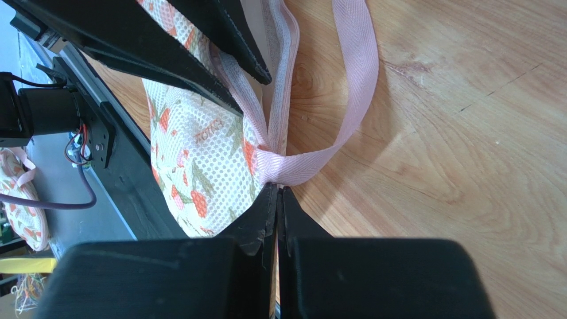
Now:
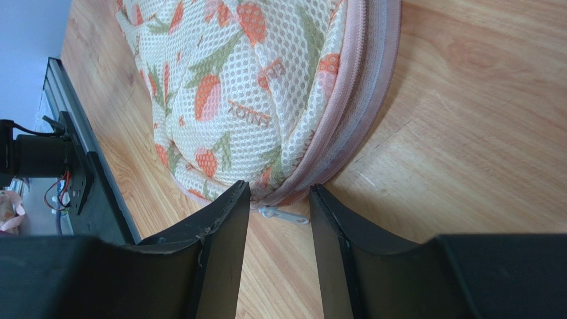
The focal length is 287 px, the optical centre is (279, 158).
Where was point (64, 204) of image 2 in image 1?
[85, 157]
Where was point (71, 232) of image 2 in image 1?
[100, 185]
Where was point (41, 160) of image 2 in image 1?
[53, 115]
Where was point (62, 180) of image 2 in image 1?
[78, 134]
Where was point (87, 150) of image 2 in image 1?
[99, 101]
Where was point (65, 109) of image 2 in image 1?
[57, 54]
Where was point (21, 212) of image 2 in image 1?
[31, 166]
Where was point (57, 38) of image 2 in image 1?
out of view
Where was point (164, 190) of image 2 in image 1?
hidden
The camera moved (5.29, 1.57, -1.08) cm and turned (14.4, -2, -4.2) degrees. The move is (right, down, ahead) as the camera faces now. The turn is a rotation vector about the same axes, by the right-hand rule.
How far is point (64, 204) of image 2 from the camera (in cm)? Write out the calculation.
In image 1: (85, 157)
Lens distortion: small
With the camera's turn undone = (85, 157) rotated by (-14.4, 2, 4.2) degrees = (93, 216)
Disparity in x = 93 - 64 = 29 px
Pixels from centre = 93 - 279 = -186 px
Depth = (focal length * move right - pixels from centre * move ahead) / disparity = (287 * 5.29 - (-186) * (-1.08)) / 29 = (1518.23 - 200.88) / 29 = 1317.35 / 29 = 45.4 cm
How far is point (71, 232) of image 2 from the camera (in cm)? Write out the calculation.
In image 1: (100, 185)
Lens distortion: small
With the camera's turn undone = (100, 185) rotated by (-14.4, 2, 4.2) degrees = (101, 246)
Disparity in x = 101 - 71 = 30 px
Pixels from centre = 101 - 279 = -178 px
Depth = (focal length * move right - pixels from centre * move ahead) / disparity = (287 * 5.29 - (-178) * (-1.08)) / 30 = (1518.23 - 192.24) / 30 = 1325.99 / 30 = 44.2 cm
